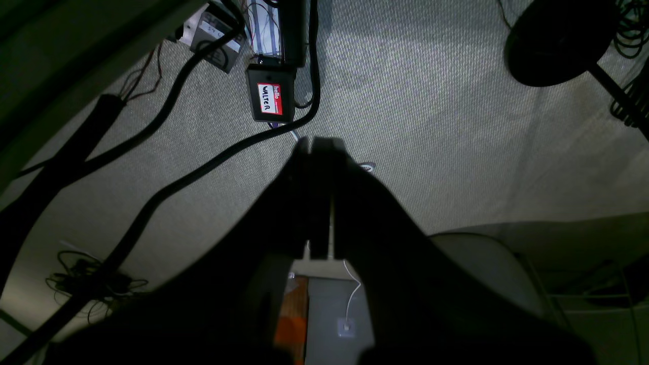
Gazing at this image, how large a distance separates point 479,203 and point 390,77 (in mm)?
628

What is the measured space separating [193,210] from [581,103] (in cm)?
127.7

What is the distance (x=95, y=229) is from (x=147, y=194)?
1.425 ft

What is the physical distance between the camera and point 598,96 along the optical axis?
70.0 cm

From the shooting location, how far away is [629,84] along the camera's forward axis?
65.8cm

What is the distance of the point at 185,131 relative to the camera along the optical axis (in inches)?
32.64

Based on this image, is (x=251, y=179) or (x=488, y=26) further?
(x=251, y=179)

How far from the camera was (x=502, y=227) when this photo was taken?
1130mm

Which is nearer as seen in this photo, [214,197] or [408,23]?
[408,23]

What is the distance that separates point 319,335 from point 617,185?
142.6 centimetres

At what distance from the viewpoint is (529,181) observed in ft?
3.046

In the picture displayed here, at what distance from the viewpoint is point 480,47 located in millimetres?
623

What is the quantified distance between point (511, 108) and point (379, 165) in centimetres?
38.4

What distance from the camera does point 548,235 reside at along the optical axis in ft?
3.833

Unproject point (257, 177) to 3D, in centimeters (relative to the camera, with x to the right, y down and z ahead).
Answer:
(-22.8, -1.8, 94.5)

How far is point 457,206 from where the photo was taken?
1.034 m

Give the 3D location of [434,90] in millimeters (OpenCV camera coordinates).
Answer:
(277, -233, 699)

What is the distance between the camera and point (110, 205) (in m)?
1.104

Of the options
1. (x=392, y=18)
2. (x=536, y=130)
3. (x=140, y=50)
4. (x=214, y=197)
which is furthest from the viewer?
(x=214, y=197)

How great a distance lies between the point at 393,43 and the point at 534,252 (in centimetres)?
122.5

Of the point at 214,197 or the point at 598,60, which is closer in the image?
the point at 598,60

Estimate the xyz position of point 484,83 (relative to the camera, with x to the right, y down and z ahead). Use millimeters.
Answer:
(395, -244, 683)

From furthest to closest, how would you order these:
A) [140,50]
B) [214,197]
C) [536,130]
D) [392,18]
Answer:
[214,197], [536,130], [392,18], [140,50]
